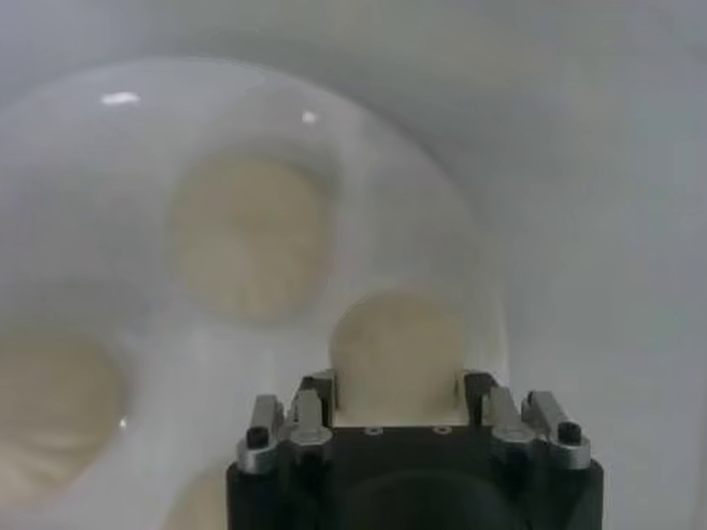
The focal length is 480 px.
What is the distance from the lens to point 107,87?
224 mm

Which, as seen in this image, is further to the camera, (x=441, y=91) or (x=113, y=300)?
(x=441, y=91)

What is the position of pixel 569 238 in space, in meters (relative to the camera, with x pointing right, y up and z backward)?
(0.143, 0.018, -0.308)

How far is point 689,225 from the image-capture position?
1.079 ft

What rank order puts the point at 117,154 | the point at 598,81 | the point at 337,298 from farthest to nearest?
the point at 598,81 → the point at 337,298 → the point at 117,154

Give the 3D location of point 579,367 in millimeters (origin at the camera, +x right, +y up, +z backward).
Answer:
(153, -70, -312)

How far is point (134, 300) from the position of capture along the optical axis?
24.9cm

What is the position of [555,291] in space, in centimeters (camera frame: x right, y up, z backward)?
(13.3, -1.8, -30.6)

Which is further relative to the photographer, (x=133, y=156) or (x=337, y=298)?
(x=337, y=298)

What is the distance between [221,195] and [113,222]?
54 mm

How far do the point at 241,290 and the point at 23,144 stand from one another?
0.119 metres

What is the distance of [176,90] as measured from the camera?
23.2 cm

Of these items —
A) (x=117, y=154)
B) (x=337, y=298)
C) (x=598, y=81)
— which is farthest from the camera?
(x=598, y=81)

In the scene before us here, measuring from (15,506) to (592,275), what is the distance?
34.7 cm

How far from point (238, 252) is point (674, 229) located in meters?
0.299

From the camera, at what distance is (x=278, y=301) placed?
26.5 cm

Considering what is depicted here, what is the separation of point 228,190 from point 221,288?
0.171ft

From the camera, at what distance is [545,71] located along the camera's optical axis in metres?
0.303

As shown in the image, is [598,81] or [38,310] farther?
[598,81]

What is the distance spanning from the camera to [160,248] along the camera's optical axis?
0.819 ft

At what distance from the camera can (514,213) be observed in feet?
0.981

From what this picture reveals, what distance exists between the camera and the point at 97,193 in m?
0.239

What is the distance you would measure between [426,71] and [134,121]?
0.543 feet
